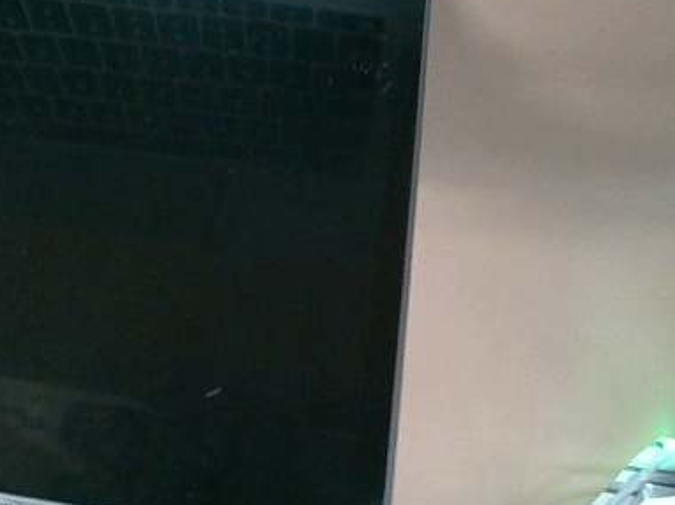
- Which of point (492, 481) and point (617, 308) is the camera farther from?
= point (492, 481)
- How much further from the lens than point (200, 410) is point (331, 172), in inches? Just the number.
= 1.8
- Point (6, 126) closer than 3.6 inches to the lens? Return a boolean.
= false
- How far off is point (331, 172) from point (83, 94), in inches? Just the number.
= 3.3
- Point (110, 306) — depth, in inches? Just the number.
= 6.6
